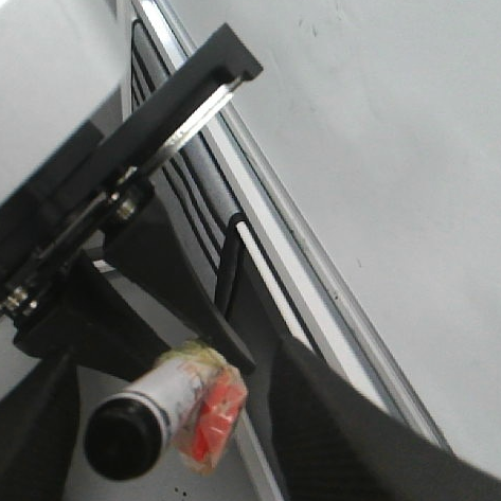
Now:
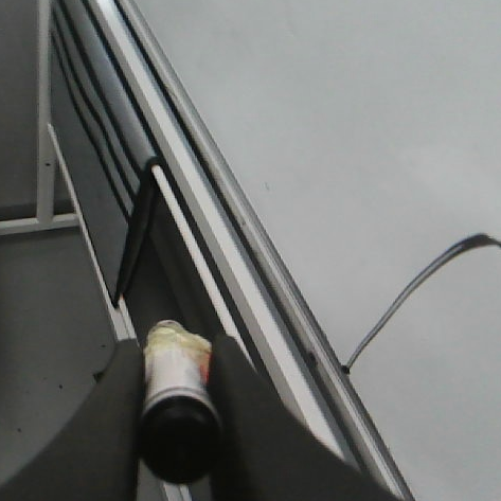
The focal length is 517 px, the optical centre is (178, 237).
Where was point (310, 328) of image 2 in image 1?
[422, 420]
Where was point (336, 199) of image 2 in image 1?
[439, 288]
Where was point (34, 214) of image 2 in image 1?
hidden
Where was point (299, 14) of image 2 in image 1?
[378, 93]
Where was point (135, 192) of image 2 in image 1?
[220, 245]
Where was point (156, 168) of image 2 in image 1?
[240, 225]
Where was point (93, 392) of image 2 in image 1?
on the gripper
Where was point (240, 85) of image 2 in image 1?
[321, 156]
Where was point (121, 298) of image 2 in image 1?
hidden
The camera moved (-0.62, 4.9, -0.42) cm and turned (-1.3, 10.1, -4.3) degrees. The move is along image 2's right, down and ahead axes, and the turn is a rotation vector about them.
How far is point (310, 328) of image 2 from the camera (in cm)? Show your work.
Match in image 1: (422, 420)
Lens distortion: small
With the camera's turn undone = (422, 420) rotated by (1.3, -10.1, 4.3) degrees = (304, 409)
Parallax in y = 409 − 328 = 81 px
Pixels from centre = 409 − 237 = 172 px
Depth = (focal length × move down − pixels from centre × move ahead) / parallax = (517 × 4.9 − 172 × (-0.42)) / 81 = (2533.3 − (-72.24)) / 81 = 2605.54 / 81 = 32.2 cm
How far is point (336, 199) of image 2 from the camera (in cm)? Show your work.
Match in image 1: (439, 288)
Lens distortion: small
With the camera's turn undone = (439, 288) rotated by (1.3, -10.1, 4.3) degrees = (329, 288)
Parallax in y = 288 − 199 = 89 px
Pixels from centre = 288 − 237 = 51 px
Depth = (focal length × move down − pixels from centre × move ahead) / parallax = (517 × 4.9 − 51 × (-0.42)) / 89 = (2533.3 − (-21.42)) / 89 = 2554.72 / 89 = 28.7 cm
